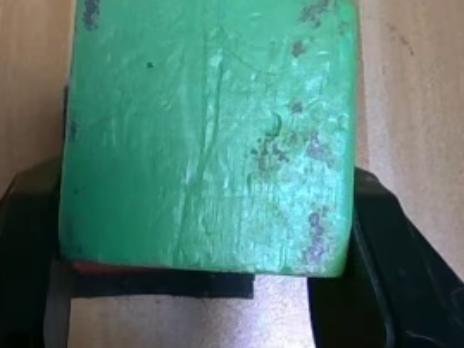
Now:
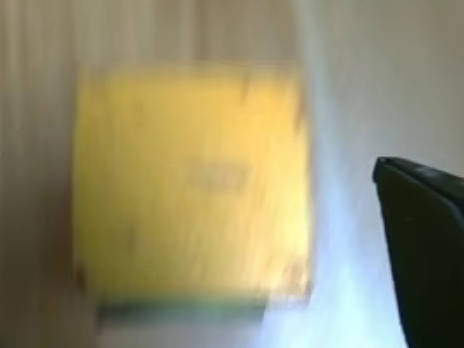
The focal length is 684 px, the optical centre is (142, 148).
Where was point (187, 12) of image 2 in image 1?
out of view
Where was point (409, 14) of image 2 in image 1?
out of view
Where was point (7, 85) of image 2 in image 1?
out of view
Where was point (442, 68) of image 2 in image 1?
out of view
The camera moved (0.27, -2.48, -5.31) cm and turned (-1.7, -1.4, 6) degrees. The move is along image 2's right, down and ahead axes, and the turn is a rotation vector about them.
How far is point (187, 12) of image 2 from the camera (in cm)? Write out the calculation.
In image 1: out of view, so can't triangulate
Estimated depth ≈ 24.6 cm
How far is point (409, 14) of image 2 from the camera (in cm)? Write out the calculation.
In image 1: out of view, so can't triangulate
Estimated depth ≈ 24.3 cm
